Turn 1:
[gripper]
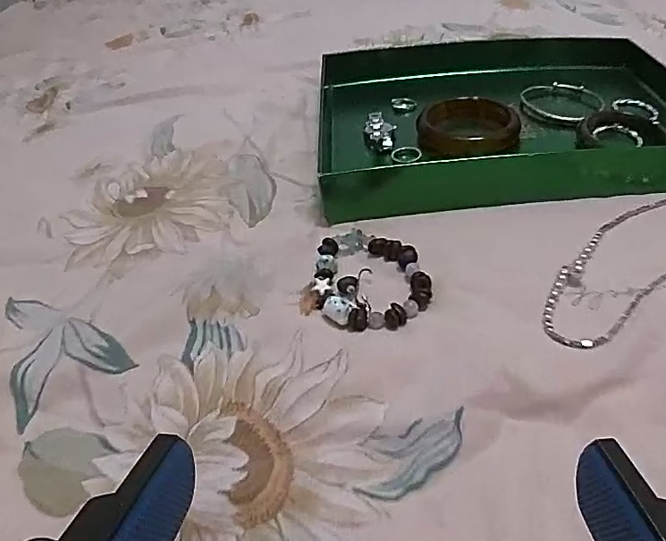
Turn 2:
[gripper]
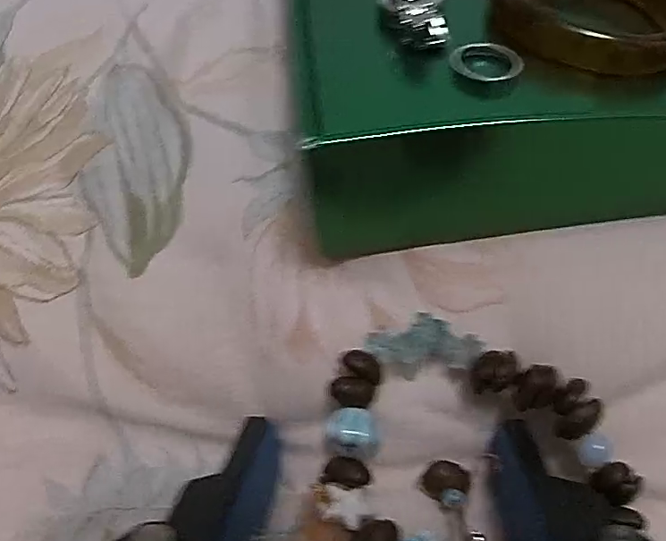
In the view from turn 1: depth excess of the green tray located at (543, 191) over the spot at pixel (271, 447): 9.6 cm
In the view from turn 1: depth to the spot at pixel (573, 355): 22.8 cm
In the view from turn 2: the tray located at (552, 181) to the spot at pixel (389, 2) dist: 9.9 cm
